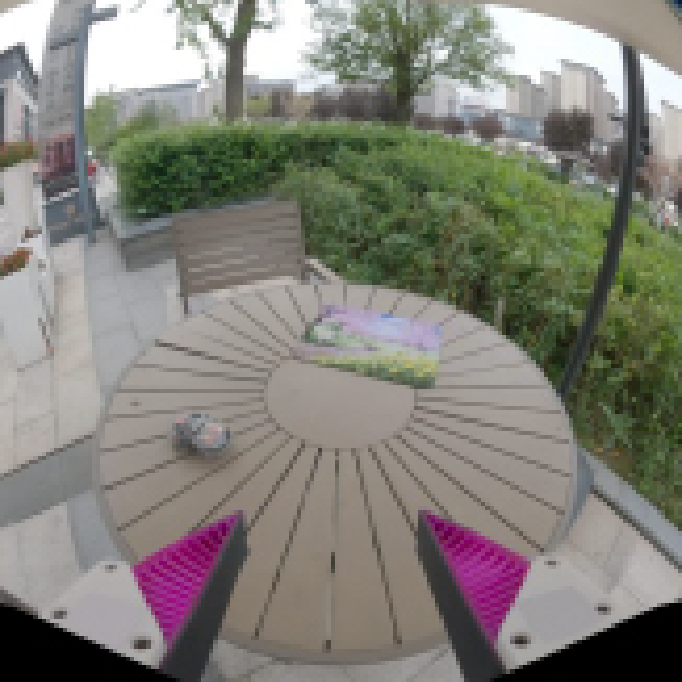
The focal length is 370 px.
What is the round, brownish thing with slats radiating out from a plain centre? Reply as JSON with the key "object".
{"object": "table"}

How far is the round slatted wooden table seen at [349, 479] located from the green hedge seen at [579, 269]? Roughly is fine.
66 inches

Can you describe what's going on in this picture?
A two-jawed gripper with magenta inner surfaces reaches over a round slatted outdoor table holding a colourful landscape-printed sheet and a small greyish object, with a seat, green hedge, trees and buildings beyond.

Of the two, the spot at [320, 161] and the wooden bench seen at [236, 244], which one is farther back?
The spot at [320, 161]

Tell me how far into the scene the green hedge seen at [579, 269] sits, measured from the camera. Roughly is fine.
59 inches

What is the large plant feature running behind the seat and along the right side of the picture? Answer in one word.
Hedge

